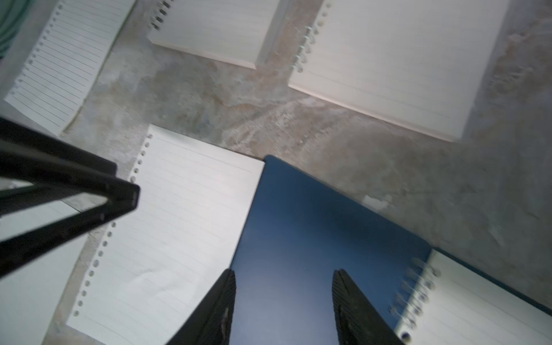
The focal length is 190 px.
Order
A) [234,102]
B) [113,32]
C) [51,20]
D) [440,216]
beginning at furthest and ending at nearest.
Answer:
[51,20] → [113,32] → [234,102] → [440,216]

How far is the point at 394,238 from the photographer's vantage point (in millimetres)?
153

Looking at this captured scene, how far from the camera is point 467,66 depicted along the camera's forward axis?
0.160 metres

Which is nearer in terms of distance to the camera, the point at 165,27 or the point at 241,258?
the point at 241,258

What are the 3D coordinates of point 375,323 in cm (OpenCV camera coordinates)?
(3.1, 4.7, 6.3)

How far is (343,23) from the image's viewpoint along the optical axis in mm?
186

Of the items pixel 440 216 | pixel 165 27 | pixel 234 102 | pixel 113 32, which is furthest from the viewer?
pixel 113 32

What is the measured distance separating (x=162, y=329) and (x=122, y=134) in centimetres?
19.9

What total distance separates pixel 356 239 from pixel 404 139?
0.087 m

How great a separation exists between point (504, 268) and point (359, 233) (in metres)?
0.098

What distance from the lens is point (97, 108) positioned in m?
0.244

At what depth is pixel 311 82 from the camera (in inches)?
7.17

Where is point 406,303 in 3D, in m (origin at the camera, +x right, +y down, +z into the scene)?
(0.095, 0.093, 0.145)

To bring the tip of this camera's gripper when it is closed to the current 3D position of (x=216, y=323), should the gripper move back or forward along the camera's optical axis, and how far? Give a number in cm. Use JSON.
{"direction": "back", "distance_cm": 1.8}

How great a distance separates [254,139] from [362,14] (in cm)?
15.1

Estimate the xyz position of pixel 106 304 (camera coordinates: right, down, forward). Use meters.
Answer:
(-0.178, 0.128, 0.199)

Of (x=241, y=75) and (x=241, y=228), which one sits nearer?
(x=241, y=228)

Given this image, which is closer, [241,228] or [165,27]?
[241,228]

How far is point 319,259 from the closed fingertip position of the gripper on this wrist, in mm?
76

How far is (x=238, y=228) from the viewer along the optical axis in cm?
17.9

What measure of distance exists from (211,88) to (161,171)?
0.099 m

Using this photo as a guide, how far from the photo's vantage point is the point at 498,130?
0.493 ft

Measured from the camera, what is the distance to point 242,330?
0.540 feet

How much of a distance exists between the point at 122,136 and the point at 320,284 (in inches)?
10.26

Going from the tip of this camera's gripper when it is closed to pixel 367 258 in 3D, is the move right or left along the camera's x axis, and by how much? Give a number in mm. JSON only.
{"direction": "right", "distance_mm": 69}

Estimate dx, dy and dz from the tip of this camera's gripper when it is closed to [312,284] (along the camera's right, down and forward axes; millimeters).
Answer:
(27, 37, 64)

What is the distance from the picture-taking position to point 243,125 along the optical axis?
195 millimetres
